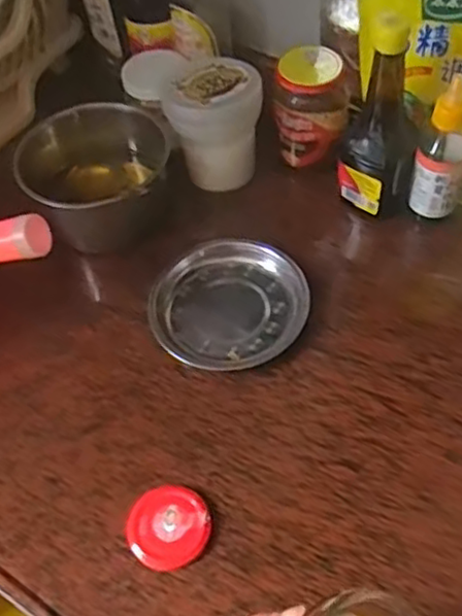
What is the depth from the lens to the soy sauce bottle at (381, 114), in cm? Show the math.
Edges: (400, 14), (360, 211)
True size parallel to the image plane ~ 19.5 cm
Size in the image = sqrt((400 - 360)**2 + (211 - 14)**2) = 201 px
Focal length ~ 680 px
Distance from the camera = focal length * true size / size in the image = 680 * 19.5 / 201 = 66.0 cm
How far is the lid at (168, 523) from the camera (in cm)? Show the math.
Edges: (124, 528), (212, 528)
True size parallel to the image plane ~ 7.0 cm
Size in the image = 212 - 124 = 88 px
Distance from the camera = focal length * true size / size in the image = 680 * 7.0 / 88 = 54.1 cm
